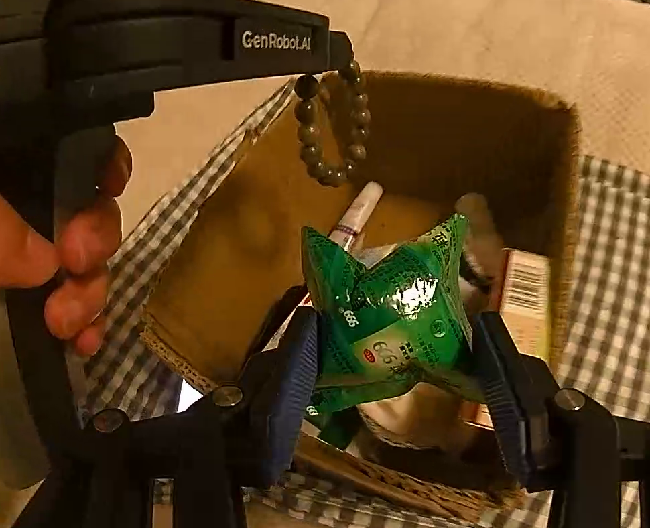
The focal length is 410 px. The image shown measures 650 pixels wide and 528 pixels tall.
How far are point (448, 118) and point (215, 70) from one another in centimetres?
26.8

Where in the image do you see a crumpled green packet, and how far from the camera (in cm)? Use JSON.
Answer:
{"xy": [397, 305], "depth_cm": 10.9}

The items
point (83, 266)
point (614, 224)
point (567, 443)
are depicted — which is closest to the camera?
point (567, 443)

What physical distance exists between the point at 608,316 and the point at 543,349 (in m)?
0.18

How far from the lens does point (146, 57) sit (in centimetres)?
7.5

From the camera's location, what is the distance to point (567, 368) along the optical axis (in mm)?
274

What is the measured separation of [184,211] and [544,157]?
1.185 ft

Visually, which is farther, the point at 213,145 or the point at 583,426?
the point at 213,145

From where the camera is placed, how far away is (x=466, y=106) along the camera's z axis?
292 mm

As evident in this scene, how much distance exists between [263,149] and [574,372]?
0.974 feet

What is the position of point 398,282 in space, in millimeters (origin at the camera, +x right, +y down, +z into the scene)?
(20, 5, 112)

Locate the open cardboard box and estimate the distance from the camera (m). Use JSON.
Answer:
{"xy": [464, 137], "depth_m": 0.317}

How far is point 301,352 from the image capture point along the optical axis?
9.7 cm

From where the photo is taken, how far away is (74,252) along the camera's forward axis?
0.333 ft

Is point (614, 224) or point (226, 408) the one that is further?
point (614, 224)

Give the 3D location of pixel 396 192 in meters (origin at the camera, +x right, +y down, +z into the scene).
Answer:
(0.073, -0.073, 0.416)

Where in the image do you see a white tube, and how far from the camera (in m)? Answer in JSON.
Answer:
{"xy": [356, 218], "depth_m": 0.393}

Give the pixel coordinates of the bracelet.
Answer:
(305,89)

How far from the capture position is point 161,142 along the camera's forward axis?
1.648 ft

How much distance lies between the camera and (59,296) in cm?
10.7

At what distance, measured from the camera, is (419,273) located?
0.11 meters
